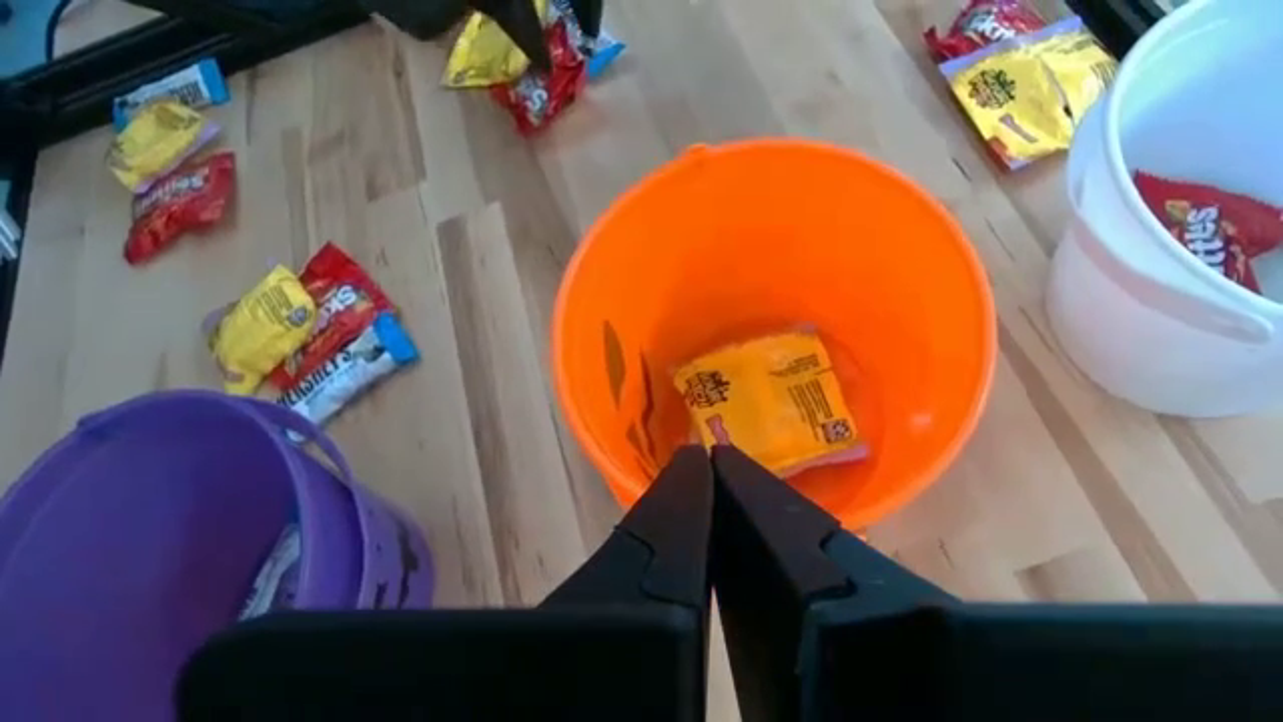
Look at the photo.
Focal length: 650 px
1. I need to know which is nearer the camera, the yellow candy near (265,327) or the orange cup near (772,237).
I'd say the orange cup.
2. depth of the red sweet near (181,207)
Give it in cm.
Approximately 44.1 centimeters.
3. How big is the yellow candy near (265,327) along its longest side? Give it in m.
I'd put the yellow candy near (265,327) at 0.064 meters.
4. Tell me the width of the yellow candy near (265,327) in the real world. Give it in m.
Something like 0.044 meters.
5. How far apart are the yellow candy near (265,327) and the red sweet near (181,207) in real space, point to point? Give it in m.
Looks like 0.152 meters.
